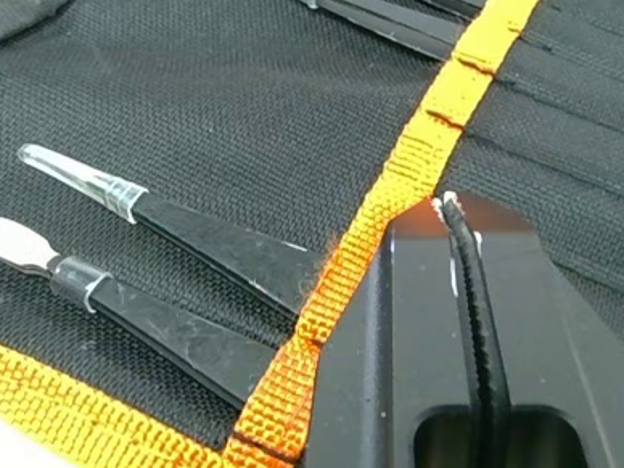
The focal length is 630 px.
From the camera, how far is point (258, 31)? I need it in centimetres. 13.8 cm.
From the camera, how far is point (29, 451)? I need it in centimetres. 9.0 cm.
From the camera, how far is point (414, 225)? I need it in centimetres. 8.8 cm.
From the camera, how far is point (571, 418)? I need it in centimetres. 5.5 cm.
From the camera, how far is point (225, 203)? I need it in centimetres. 11.2 cm.
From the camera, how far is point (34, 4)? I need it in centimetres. 14.2 cm.
